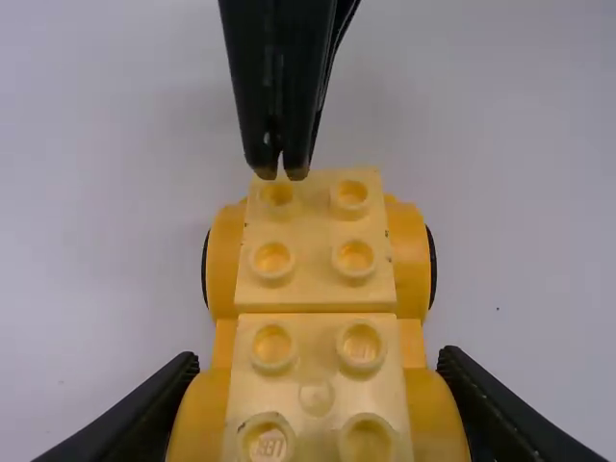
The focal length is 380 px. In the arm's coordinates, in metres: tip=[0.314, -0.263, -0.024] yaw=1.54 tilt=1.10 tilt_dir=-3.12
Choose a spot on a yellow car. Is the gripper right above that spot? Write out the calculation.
Yellow car: at (317, 242)
Spot straight below the gripper: (318, 371)
Offset right in the picture ≈ 0.003 m
Offset up in the picture ≈ 0.018 m
Picture right, in the arm's axes = (cos(yaw), sin(yaw)) = (cos(1.54), sin(1.54)) = (0.031, 1.000)
Picture up, in the arm's axes = (-sin(yaw), cos(yaw)) = (-1.000, 0.031)
Move = offset right × picture right + offset up × picture up = 0.003 × (0.031, 1.000) + 0.018 × (-1.000, 0.031) = (-0.018, 0.004) m
Goal = tip + move = (0.314, -0.263) + (-0.018, 0.004) = (0.296, -0.259) m
Distance to move = √((-0.018)² + 0.004²) = 0.018 m
Lined up (within 0.02 m)? 0.018 < 0.02, so yes
